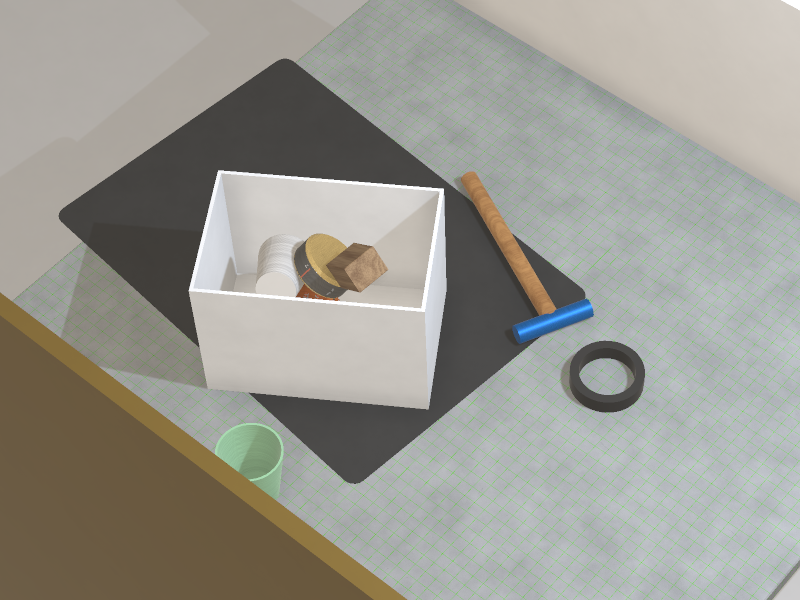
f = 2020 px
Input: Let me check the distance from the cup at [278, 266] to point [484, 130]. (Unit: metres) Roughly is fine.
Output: 0.5
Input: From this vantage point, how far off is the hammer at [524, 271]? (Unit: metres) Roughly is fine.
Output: 2.8
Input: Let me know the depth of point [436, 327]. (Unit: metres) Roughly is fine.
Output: 2.7
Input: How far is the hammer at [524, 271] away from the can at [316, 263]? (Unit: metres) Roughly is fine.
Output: 0.3
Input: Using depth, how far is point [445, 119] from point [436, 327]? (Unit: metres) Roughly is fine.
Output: 0.4
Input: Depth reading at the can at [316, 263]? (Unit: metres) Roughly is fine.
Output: 2.6
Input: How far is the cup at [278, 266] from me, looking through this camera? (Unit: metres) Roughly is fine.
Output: 2.6
